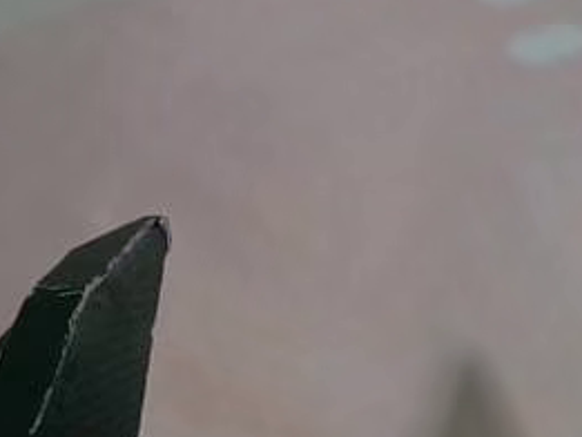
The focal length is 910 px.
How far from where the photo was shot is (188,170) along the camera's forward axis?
0.23m

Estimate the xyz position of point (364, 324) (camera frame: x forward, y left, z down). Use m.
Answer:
(0.190, -0.015, 0.022)

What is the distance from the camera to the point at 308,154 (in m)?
0.22

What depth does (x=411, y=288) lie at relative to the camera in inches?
7.60

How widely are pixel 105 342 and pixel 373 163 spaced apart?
0.424ft

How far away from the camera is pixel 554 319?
186 millimetres

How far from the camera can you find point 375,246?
0.20m

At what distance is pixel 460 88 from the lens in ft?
0.76

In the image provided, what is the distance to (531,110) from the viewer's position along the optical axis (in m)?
0.22

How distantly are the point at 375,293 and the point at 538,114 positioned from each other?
6.6 centimetres

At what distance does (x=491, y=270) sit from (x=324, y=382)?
42 mm

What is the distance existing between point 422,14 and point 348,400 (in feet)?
0.39

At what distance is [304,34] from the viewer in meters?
0.25

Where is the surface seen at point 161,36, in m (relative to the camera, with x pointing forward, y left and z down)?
(0.263, 0.038, -0.053)

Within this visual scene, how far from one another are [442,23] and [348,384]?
113 millimetres

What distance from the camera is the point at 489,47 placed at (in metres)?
0.24

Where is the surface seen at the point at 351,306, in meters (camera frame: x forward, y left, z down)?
(0.193, -0.013, 0.018)
